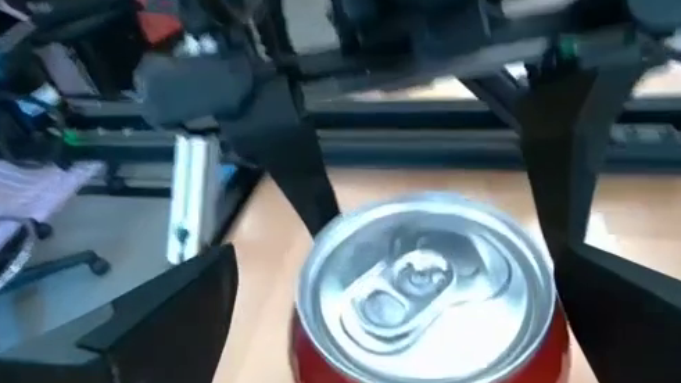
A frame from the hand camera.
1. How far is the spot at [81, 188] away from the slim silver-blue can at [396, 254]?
I don't see a slim silver-blue can.
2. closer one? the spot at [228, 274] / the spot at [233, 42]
The nearer one is the spot at [228, 274].
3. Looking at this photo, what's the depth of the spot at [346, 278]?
4.3 inches.
